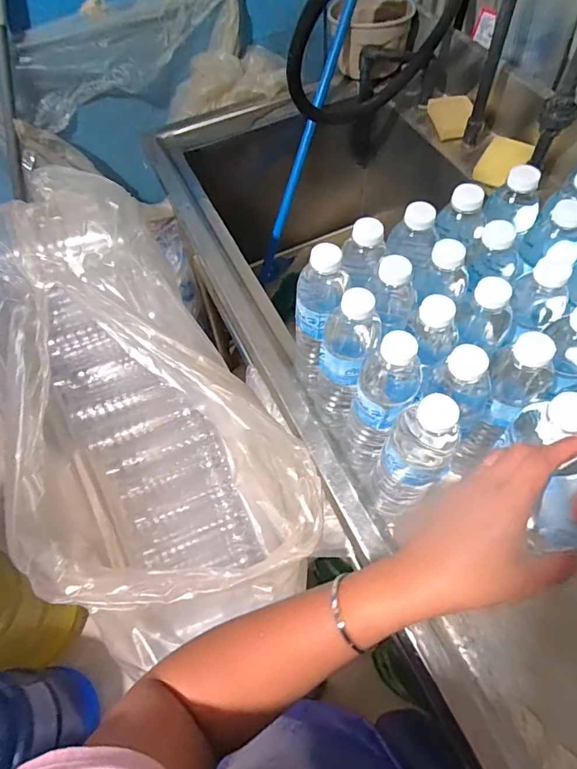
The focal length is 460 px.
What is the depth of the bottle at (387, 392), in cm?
47.7
